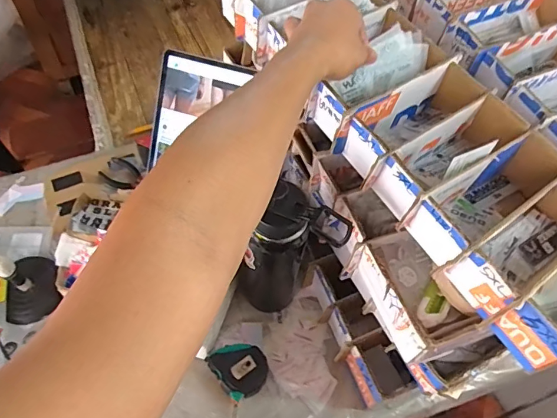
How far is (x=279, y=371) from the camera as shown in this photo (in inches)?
26.12

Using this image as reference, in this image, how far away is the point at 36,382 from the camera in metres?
0.20

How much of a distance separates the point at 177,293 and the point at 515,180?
0.45m

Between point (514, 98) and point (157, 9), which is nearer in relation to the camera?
point (514, 98)

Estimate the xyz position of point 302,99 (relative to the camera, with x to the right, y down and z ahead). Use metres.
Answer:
(0.021, -0.097, 0.405)

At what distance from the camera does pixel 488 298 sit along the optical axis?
1.464 feet

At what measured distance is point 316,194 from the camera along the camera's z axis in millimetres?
644

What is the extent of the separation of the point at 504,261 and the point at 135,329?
15.95 inches

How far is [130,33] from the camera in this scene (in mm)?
1136

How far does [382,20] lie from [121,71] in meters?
0.67

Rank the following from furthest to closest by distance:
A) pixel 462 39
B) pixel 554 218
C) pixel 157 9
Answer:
pixel 157 9 > pixel 462 39 > pixel 554 218

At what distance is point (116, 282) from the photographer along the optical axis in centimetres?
23.8

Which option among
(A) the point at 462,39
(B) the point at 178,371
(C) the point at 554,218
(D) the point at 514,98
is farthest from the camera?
(A) the point at 462,39

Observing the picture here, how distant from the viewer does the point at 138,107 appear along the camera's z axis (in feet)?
3.22

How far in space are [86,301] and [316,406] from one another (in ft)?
1.62

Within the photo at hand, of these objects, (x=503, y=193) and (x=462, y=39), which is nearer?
(x=503, y=193)

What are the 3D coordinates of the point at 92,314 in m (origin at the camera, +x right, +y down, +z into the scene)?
(-0.093, 0.053, 0.225)

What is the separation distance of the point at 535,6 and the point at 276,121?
0.52m

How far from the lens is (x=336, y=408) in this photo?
0.64 meters

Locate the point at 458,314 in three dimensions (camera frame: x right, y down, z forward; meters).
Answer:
(0.195, 0.115, 0.507)

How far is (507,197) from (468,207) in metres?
0.05

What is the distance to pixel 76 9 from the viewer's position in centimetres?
120.3

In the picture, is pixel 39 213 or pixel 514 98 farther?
pixel 39 213
